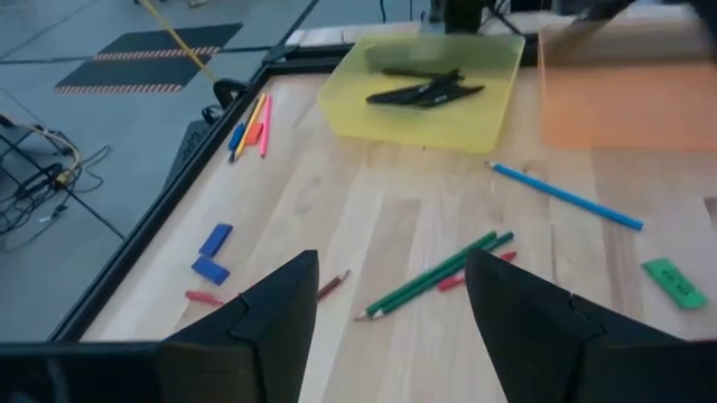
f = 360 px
jaw tip to the blue pencil located at <601, 211> distance (inches):
14
